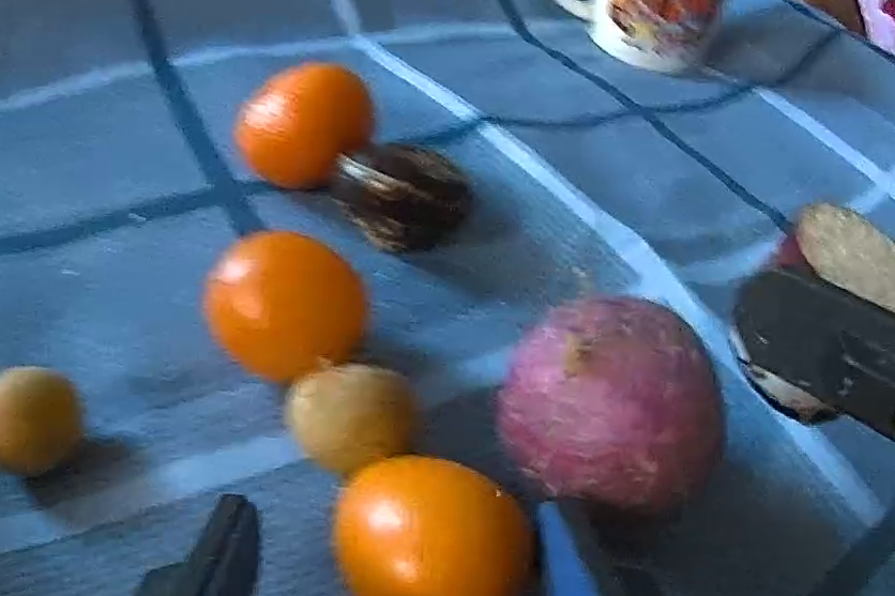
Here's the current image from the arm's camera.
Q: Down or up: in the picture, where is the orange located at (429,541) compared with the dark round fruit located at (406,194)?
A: Down
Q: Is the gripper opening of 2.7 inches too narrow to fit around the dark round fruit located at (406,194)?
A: Nope
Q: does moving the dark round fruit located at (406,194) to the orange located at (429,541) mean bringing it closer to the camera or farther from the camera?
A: Closer
